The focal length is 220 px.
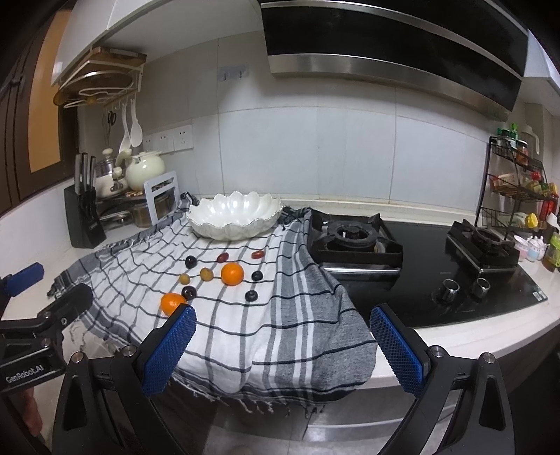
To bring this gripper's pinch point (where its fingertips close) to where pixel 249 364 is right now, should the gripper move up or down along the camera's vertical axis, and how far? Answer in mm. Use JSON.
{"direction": "down", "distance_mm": 127}

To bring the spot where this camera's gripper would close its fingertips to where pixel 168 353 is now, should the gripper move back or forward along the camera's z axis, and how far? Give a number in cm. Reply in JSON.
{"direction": "back", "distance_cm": 5.1}

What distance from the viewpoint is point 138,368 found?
0.190 feet

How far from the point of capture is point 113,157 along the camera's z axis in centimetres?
60.1

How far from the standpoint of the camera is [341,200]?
0.70m

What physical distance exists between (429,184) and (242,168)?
26.54 inches

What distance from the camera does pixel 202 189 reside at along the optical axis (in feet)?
2.50

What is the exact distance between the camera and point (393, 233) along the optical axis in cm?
57.5

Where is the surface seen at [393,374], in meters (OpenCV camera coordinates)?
(0.144, 0.176, 0.215)

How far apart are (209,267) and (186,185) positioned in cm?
46.4

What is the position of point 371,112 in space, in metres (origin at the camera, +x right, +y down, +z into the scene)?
(0.281, -0.407, 0.554)

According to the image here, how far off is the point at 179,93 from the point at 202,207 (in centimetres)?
45.5

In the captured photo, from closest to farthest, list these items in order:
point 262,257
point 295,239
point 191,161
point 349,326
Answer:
point 349,326, point 262,257, point 295,239, point 191,161

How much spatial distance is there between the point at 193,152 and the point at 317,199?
0.48 metres

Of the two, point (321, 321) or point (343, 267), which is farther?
point (343, 267)

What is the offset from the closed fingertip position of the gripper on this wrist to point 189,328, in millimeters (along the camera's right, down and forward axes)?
(-52, 11, -27)

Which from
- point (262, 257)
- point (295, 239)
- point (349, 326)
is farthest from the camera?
point (295, 239)

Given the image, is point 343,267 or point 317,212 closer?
point 343,267

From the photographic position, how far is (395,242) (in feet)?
1.31

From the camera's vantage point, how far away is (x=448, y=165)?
1.895ft

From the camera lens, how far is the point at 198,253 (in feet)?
1.64

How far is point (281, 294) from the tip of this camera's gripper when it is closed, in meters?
0.23

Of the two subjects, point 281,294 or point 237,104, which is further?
point 237,104

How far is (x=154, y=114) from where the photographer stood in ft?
2.06

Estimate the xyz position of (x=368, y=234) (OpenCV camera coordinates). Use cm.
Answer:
(20.0, -1.4, 48.1)

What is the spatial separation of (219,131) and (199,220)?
318 millimetres

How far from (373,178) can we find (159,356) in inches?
28.88
